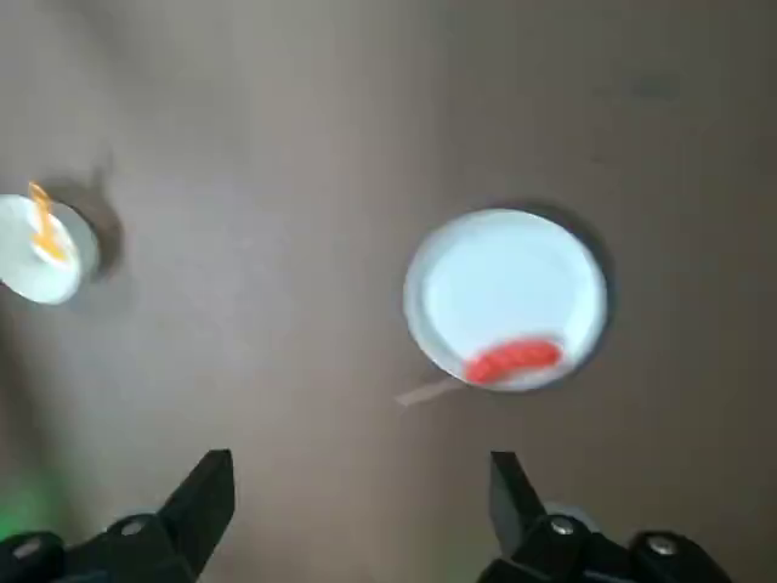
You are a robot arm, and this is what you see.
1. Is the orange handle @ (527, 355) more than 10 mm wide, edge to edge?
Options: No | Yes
Yes
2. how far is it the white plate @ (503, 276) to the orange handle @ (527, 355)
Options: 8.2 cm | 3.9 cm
8.2 cm
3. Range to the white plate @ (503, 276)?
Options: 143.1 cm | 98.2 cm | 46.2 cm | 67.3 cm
46.2 cm
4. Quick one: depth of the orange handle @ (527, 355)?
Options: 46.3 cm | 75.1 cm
46.3 cm
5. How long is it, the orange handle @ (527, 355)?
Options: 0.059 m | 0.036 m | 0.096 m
0.096 m
